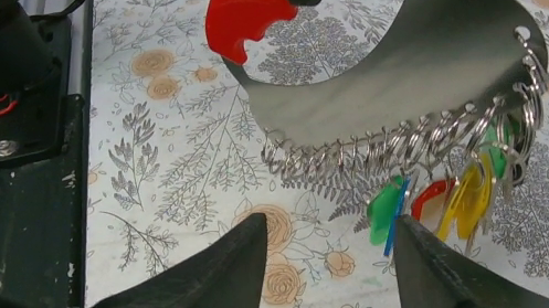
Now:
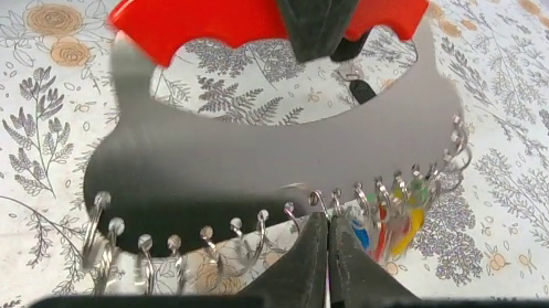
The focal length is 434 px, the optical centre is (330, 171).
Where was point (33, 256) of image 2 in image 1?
[123, 261]
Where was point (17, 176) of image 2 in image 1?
[115, 194]
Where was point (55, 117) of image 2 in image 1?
[147, 143]
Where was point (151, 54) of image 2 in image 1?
moved
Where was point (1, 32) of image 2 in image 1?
[113, 80]
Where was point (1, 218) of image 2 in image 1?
[102, 229]
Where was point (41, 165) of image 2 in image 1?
[134, 183]
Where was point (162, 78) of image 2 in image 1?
[237, 98]
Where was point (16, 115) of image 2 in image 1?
[118, 144]
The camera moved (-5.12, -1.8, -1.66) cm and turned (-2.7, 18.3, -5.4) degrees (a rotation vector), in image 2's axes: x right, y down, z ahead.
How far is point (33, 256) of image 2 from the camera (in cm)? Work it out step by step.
Match in image 1: (123, 261)
Lens distortion: small
With the camera's turn undone = (123, 261) rotated by (2.7, -18.3, 5.4) degrees = (-92, 227)
Parallax in x = -92 - 33 = -125 px
Pixels from centre = -92 - 330 = -422 px
Depth = (focal length * move right - pixels from centre * move ahead) / parallax = (434 * (-5.12) - (-422) * (-1.66)) / (-125) = (-2222.08 - 700.52) / (-125) = -2922.6 / (-125) = 23.4 cm
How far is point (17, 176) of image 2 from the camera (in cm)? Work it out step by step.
Match in image 1: (115, 194)
Lens distortion: too large to triangulate
Estimated depth ~ 25.9 cm
